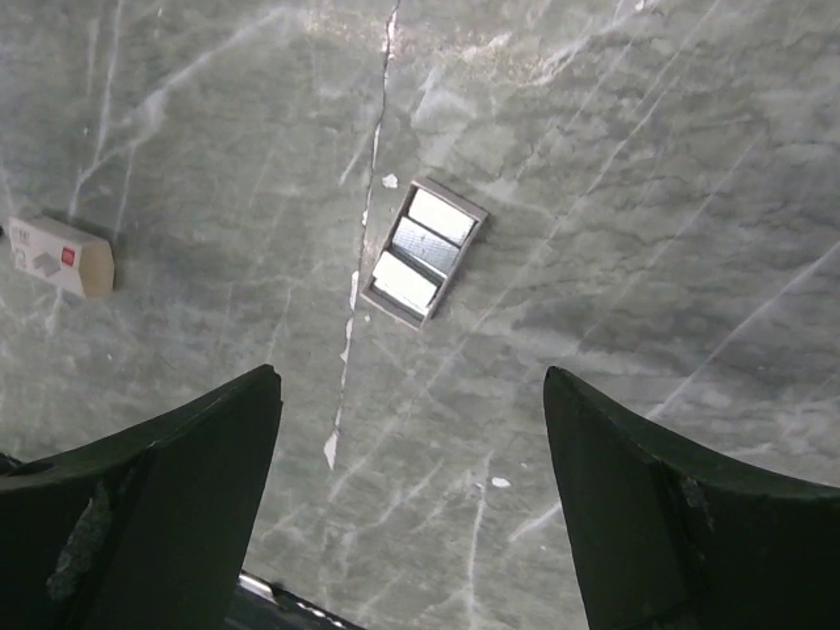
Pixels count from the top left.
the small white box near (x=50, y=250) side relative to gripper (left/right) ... left
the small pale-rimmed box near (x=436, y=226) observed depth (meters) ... 0.20
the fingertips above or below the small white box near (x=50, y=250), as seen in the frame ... below
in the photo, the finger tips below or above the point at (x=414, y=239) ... below
